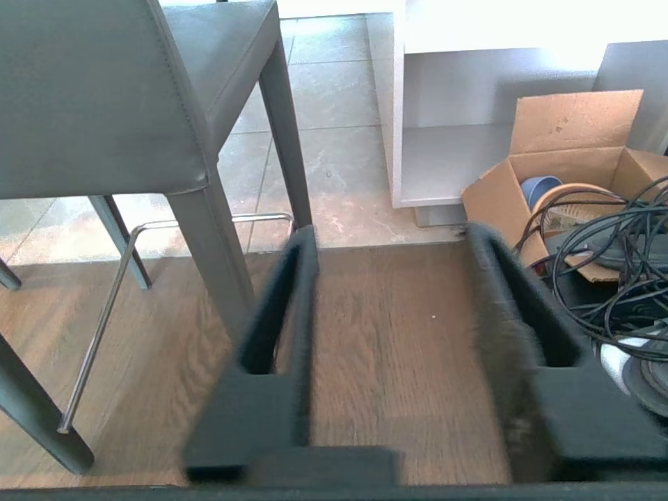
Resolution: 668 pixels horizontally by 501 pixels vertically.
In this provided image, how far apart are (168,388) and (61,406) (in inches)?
7.81

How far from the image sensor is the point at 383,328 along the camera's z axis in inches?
36.22

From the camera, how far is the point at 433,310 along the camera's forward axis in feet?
3.078

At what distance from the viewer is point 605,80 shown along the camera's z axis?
3.606 ft

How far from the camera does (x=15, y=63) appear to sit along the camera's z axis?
31.9 cm

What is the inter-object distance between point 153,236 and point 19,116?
2.865 feet

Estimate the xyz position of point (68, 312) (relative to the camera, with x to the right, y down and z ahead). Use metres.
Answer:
(-0.590, 0.138, 1.028)

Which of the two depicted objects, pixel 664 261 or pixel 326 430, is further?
pixel 326 430

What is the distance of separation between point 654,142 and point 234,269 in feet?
3.201

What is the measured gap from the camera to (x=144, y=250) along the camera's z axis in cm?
115.1

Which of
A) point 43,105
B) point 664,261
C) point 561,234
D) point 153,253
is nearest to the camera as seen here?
point 43,105

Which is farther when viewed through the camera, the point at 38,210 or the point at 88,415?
the point at 38,210

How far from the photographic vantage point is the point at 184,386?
86.7 centimetres

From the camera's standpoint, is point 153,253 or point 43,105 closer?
point 43,105

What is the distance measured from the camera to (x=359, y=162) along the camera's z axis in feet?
4.484

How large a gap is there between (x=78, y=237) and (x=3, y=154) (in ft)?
3.082

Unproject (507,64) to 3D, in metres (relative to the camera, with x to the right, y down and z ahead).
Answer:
(0.450, -0.480, 1.124)

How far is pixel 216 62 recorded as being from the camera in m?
0.495

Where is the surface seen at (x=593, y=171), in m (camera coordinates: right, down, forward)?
(0.572, -0.173, 0.944)

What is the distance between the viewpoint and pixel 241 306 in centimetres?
49.7

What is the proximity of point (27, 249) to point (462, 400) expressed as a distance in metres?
1.135

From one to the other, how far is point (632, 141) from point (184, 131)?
106.5 cm

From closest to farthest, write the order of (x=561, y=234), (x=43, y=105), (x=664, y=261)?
(x=43, y=105), (x=664, y=261), (x=561, y=234)
